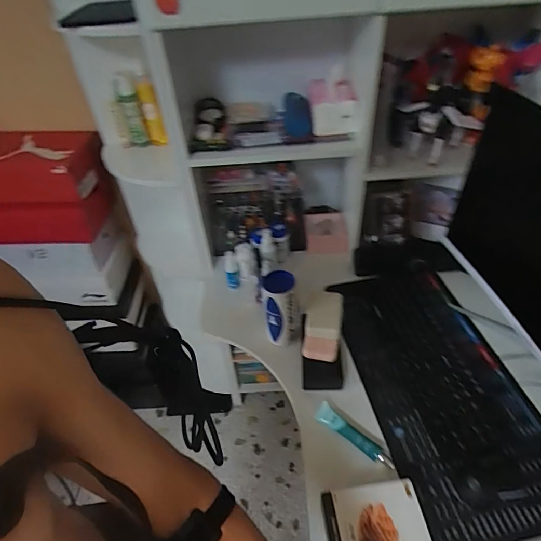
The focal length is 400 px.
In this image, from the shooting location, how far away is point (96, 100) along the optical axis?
39.65 inches

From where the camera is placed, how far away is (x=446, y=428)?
0.69 meters

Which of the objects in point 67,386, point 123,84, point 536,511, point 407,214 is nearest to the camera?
point 67,386

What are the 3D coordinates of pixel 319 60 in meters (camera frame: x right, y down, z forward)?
(0.113, -0.486, 0.915)

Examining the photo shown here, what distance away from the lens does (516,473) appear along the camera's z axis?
25.42 inches

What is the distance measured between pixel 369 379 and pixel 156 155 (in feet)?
2.57

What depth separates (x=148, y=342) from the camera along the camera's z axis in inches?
57.87

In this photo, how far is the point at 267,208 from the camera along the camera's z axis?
3.624 feet

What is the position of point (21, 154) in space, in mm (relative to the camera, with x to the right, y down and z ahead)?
(-649, -301, 1031)

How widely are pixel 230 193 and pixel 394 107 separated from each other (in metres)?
0.47

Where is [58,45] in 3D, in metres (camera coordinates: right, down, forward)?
(-0.428, -0.454, 0.800)

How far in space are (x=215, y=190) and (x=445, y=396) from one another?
739 millimetres

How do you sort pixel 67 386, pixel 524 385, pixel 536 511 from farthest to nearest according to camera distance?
pixel 524 385 → pixel 536 511 → pixel 67 386

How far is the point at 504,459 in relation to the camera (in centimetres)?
65.9

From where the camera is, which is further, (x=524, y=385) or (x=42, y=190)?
(x=42, y=190)

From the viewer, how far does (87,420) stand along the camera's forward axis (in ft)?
0.97

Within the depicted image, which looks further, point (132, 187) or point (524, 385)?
point (132, 187)

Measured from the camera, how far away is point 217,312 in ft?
3.92

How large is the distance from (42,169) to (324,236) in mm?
763

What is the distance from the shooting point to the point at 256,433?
1.51 meters

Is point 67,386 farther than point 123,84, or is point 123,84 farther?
point 123,84

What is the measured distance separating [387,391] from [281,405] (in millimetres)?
879

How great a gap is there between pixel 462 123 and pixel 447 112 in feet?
0.13
